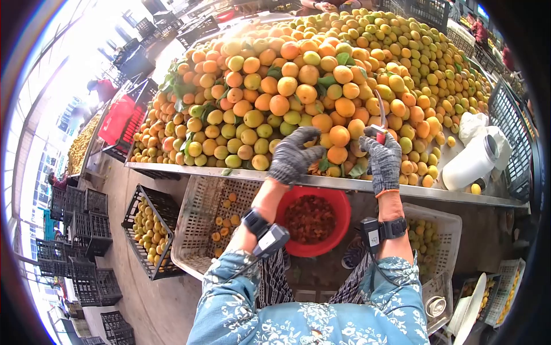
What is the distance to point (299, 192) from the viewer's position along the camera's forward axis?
85.8 cm

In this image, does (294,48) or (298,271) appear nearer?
(294,48)

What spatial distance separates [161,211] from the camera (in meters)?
0.814

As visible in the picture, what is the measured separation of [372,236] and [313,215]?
46.6 cm

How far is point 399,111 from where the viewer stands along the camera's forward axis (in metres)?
0.347

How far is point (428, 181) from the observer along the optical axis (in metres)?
0.368

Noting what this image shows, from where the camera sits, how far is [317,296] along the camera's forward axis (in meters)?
0.701

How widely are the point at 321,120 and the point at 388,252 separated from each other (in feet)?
1.098

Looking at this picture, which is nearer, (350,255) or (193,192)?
(350,255)

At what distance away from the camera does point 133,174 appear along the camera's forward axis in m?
1.260

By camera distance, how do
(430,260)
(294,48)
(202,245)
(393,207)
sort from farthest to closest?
(202,245), (430,260), (294,48), (393,207)

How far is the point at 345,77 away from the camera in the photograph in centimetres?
34.1

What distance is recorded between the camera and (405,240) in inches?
9.92

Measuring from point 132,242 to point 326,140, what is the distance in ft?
3.634

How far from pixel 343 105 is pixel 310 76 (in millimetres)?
106

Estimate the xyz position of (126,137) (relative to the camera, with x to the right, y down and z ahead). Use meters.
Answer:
(-0.782, -0.243, 0.668)

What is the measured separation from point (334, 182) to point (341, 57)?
370 mm

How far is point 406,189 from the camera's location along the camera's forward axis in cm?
35.9

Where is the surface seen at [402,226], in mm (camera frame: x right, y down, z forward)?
(236, 80, 255)

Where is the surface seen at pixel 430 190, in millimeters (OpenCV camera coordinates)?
(466, 23, 373)

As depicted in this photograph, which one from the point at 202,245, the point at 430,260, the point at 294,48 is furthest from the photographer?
the point at 202,245

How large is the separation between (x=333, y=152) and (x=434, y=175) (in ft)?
1.140

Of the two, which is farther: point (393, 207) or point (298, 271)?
point (298, 271)
